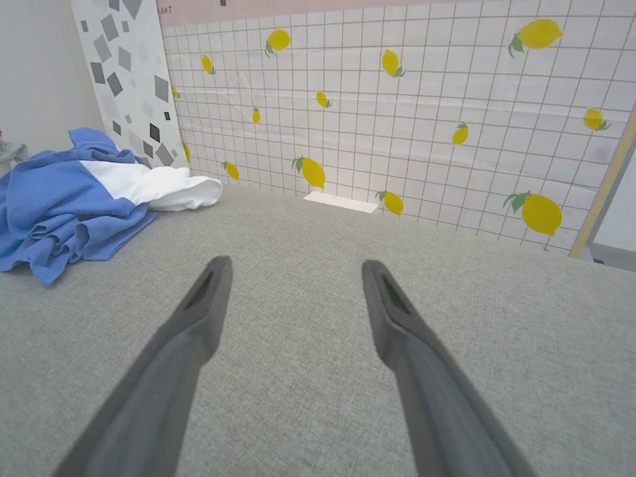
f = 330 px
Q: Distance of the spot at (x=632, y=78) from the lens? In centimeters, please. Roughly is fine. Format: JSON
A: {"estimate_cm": 60}
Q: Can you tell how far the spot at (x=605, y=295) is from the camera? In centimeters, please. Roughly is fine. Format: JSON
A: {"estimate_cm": 28}
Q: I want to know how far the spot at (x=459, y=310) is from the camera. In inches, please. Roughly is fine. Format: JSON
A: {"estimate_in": 10}
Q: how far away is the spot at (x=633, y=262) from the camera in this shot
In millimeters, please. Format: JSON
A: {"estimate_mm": 861}
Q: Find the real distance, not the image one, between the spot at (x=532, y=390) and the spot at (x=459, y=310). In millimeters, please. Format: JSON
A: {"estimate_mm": 69}
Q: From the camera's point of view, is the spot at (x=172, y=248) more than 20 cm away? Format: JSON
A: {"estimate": true}
